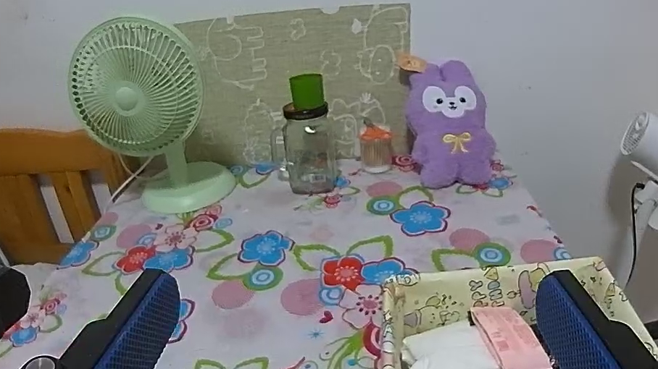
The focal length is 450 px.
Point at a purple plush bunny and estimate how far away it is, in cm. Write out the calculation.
Location: (454, 147)
Edges: (413, 131), (485, 119)
Size in pixels = √((485 − 413)² + (131 − 119)²) = 73 px
Physical size ≈ 12.1 cm
Distance = focal length × physical size / size in pixels = 450 × 12.1 / 73 = 74.6 cm
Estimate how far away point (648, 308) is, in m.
1.042
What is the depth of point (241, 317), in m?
0.454
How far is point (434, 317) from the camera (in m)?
0.363
